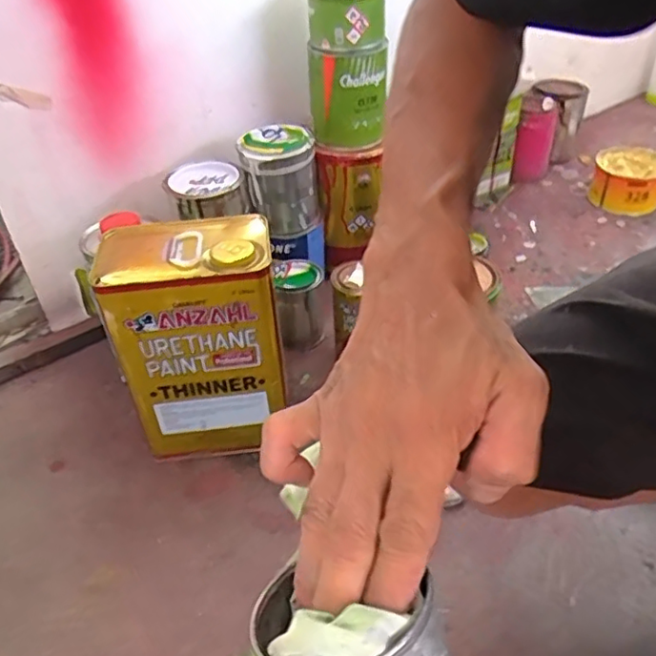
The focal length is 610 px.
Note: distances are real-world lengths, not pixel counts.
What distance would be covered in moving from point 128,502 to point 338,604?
1.587ft

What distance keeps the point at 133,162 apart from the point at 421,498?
2.315 ft

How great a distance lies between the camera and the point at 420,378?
0.890ft

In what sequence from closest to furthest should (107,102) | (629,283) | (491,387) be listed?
(491,387), (629,283), (107,102)

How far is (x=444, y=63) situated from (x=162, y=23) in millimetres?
486

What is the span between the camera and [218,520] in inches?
25.57

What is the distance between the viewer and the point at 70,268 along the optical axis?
2.784ft

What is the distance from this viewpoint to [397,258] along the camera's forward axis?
0.31 meters

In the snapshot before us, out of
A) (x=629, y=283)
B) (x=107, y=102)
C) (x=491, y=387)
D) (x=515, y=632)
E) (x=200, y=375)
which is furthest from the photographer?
(x=107, y=102)

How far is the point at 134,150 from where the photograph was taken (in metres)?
0.81

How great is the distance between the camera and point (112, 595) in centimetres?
58.8

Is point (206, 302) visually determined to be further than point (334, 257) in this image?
No

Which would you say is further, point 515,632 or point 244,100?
point 244,100

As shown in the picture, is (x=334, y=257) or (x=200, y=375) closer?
(x=200, y=375)

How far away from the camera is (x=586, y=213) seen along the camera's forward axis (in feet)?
3.62

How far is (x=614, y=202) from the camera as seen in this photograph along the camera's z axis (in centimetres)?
108.5

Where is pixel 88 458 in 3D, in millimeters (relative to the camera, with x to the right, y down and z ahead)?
(-286, 155, 726)

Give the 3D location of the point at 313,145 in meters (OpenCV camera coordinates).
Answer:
(-0.019, -0.239, 0.797)

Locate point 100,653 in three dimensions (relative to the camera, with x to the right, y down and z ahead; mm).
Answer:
(-205, 294, 550)

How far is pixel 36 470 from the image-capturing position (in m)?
0.72

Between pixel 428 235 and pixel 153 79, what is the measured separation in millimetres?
577

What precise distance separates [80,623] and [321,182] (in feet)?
1.96

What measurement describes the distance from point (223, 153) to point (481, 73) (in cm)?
61.1
